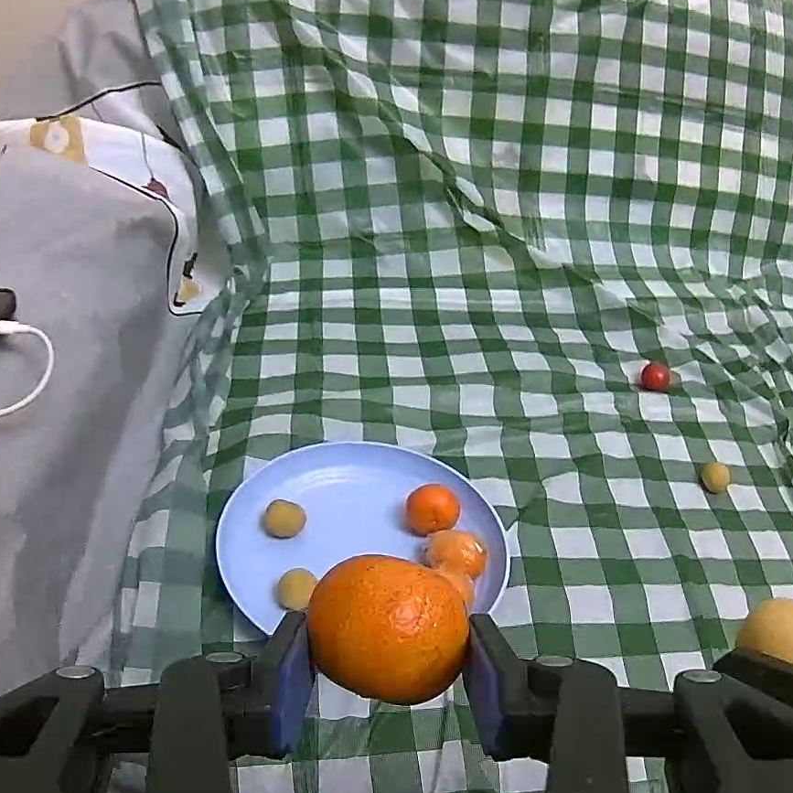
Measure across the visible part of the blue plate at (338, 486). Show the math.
True size: about 20.0 cm
Edges: (214, 546), (501, 519)
Size in pixels = sqrt((501 - 214)^2 + (546 - 519)^2) = 288 px
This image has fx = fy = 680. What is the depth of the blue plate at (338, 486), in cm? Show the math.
Depth = focal length * true size / size in pixels = 680 * 20.0 / 288 = 47.2 cm
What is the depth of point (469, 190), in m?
0.716
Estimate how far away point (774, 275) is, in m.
0.803
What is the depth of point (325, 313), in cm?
69.3
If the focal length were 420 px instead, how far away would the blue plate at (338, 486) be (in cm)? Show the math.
Depth = focal length * true size / size in pixels = 420 * 20.0 / 288 = 29.2 cm
